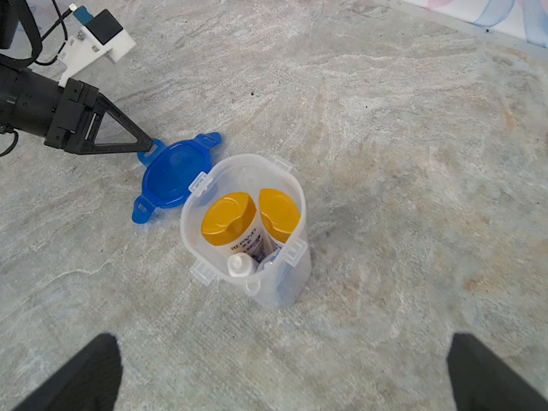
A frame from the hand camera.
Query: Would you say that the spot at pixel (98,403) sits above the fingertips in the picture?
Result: No.
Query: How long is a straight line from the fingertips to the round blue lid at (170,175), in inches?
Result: It measures 13.5 inches.
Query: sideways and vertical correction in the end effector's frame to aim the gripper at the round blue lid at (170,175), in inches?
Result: Shift 5.7 inches left and 4.5 inches down.
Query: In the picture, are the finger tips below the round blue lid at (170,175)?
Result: Yes.
